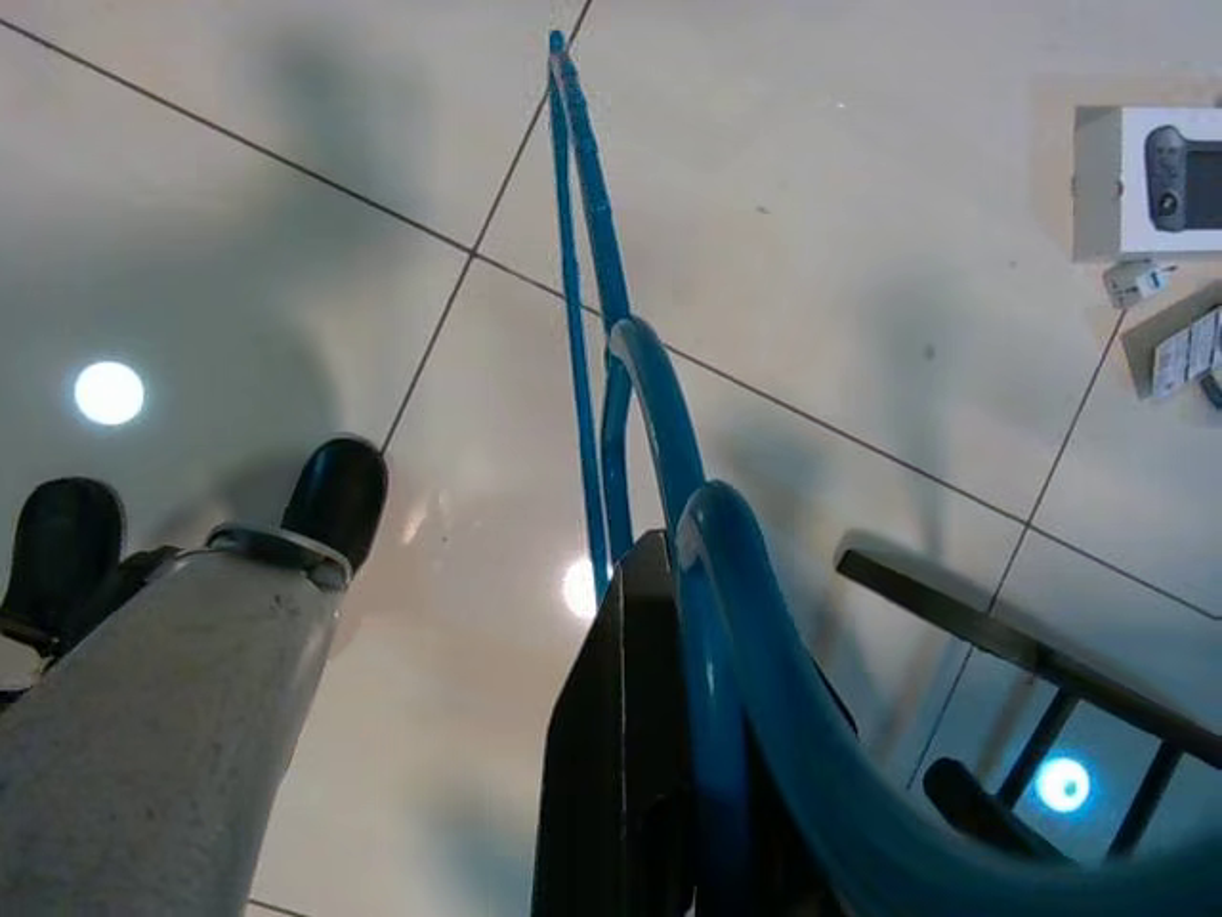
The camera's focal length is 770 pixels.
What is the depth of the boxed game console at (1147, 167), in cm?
67.1
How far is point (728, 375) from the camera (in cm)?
69.1
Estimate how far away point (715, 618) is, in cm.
7.2
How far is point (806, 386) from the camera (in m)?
0.705
